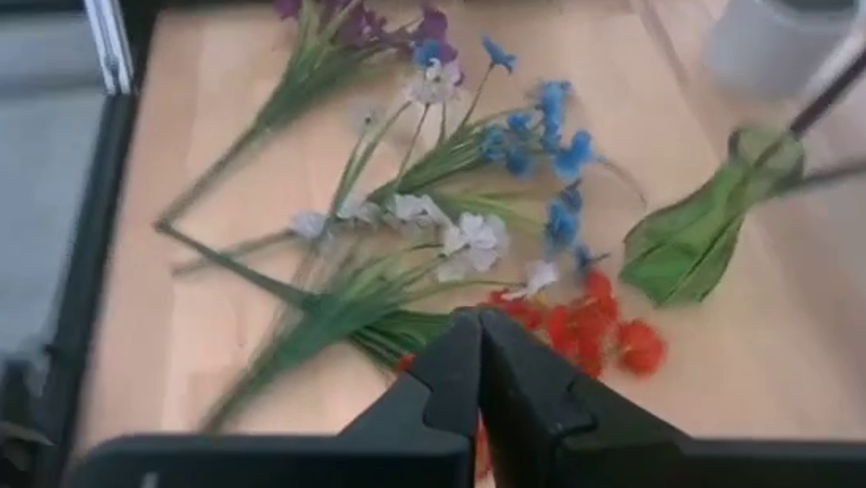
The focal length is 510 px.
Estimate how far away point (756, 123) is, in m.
0.420
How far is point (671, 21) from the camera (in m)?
0.485
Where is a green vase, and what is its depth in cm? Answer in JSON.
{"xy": [682, 242], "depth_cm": 31.1}
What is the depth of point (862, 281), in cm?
35.0
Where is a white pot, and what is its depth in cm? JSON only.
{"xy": [768, 46], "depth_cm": 41.1}
